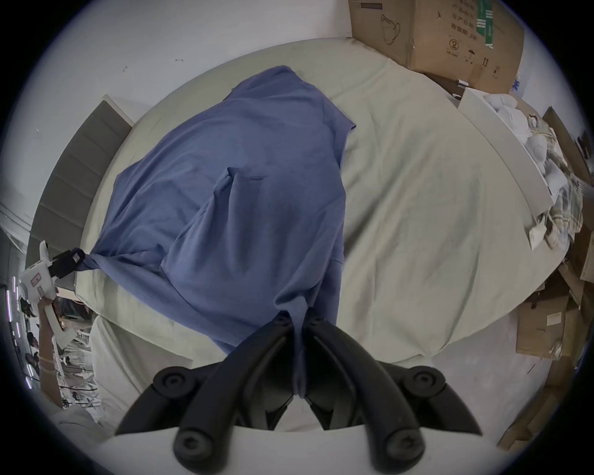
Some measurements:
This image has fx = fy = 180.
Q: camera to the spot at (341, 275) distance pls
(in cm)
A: 14.5 cm
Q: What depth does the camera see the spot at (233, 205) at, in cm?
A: 19.0 cm
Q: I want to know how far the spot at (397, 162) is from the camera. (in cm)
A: 18.2 cm
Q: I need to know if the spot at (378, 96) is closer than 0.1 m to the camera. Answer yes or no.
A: No
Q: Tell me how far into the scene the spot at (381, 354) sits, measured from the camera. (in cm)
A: 12.5 cm
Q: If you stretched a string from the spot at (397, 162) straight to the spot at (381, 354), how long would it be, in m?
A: 0.214 m
